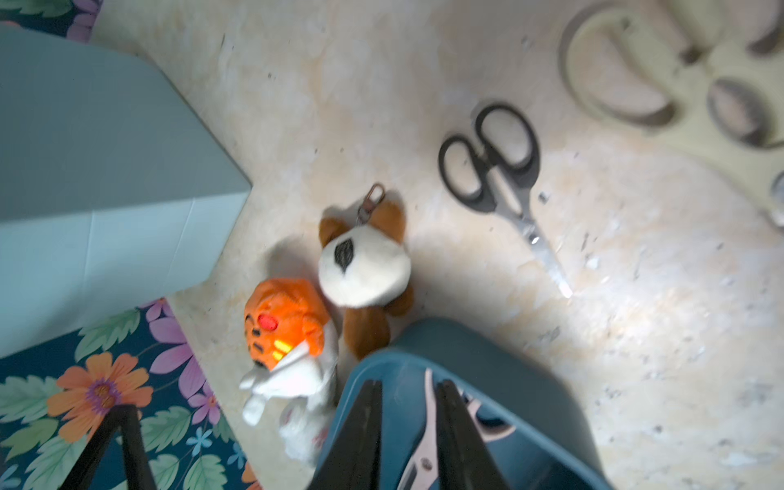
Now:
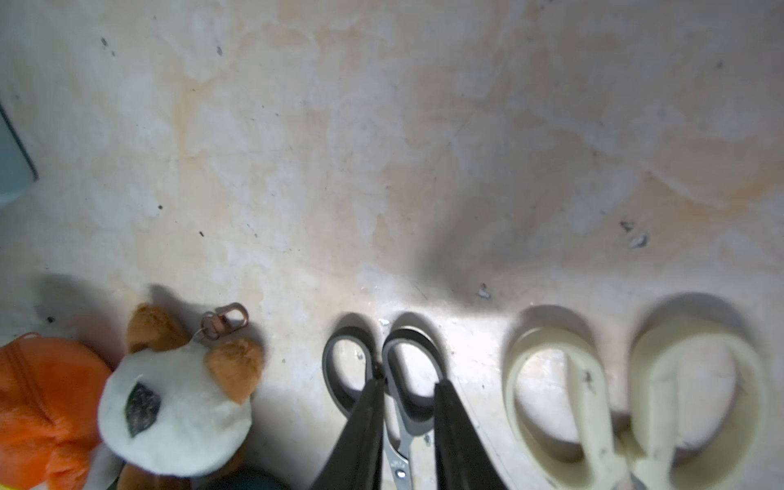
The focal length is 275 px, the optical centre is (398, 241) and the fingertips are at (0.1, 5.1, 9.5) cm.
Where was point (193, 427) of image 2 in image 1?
[377, 253]
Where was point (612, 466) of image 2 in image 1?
[692, 80]
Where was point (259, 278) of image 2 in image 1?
[382, 154]
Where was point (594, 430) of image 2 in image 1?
[655, 61]
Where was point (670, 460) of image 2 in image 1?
[746, 35]
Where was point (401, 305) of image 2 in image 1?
[476, 100]
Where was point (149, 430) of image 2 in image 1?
[352, 262]
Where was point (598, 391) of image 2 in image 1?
[639, 27]
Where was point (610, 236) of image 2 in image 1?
out of view
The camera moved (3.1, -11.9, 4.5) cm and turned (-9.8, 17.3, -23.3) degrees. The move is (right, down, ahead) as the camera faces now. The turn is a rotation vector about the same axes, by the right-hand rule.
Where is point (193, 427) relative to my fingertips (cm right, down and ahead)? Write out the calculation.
Same point in image 1: (377, 253)
Lens distortion: small
Without the rotation = (377, 253) rotated by (9.8, -17.3, 23.3) degrees = (297, 178)
Disparity in y = 178 − 427 = -249 px
Pixels from centre = 178 − 241 = -63 px
Depth = (focal length × move down − pixels from centre × move ahead) / disparity = (275 × (-11.9) − (-63) × 4.5) / (-249) = (-3272.5 − (-283.5)) / (-249) = -2989 / (-249) = 12.0 cm
Right of the camera ≈ -9.0 cm
Down from the camera ≈ 7.6 cm
From the fingertips = (right, down, depth) − fingertips = (-9.0, 7.6, 12.0) − (0.1, 5.1, 9.5) = (-9.1, 2.5, 2.5) cm
Between the fingers? no
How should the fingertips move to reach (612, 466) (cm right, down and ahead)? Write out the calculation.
Same point in image 1: (692, 80)
Lens distortion: small, but non-square pixels can throw off triangulation
Depth ≈ 10.8 cm
Right of the camera ≈ 8.4 cm
Down from the camera ≈ 8.3 cm
From the fingertips = (right, down, depth) − fingertips = (8.4, 8.3, 10.8) − (0.1, 5.1, 9.5) = (8.3, 3.2, 1.3) cm
Between the fingers? no
